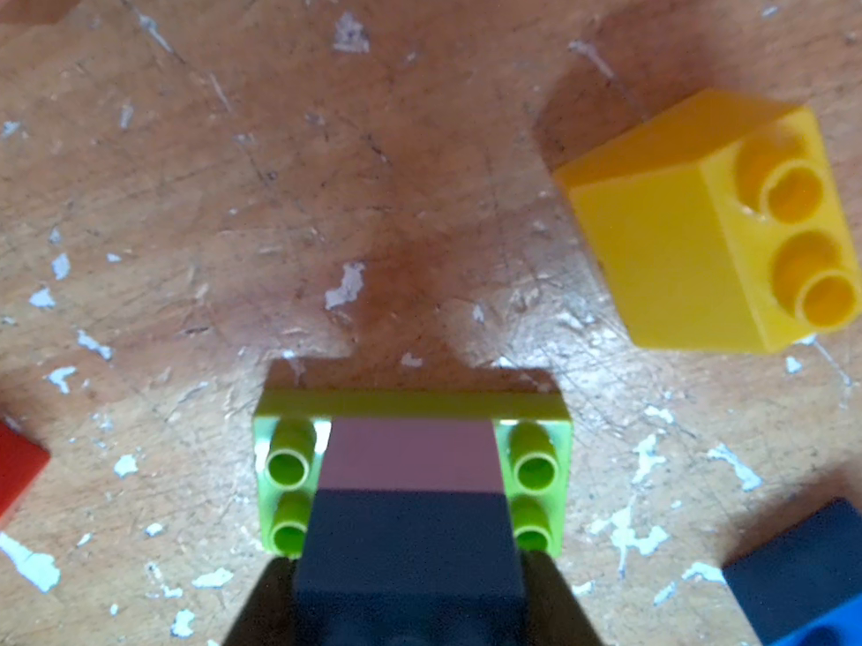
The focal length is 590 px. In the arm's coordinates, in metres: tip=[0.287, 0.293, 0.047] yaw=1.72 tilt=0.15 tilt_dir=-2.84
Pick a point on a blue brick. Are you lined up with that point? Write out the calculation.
Blue brick: at (407, 589)
Where the gripper would land: (413, 586)
Error right in the picture ~ 0.000 m
Error up in the picture ~ 0.013 m
Picture right, in the arm's axes = (cos(yaw), sin(yaw)) = (cos(1.72), sin(1.72)) = (-0.149, 0.989)
Picture up, in the arm's axes = (-sin(yaw), cos(yaw)) = (-0.989, -0.149)
Move = error right * picture right + error up * picture up = 0.000 * (-0.149, 0.989) + 0.013 * (-0.989, -0.149) = (-0.013, -0.002) m
Target = tip + move = (0.287, 0.293) + (-0.013, -0.002) = (0.274, 0.291) m
Distance to move = sqrt((-0.013)**2 + (-0.002)**2) = 0.013 m
Lined up (within 0.02 m)? 0.013 < 0.02, so yes
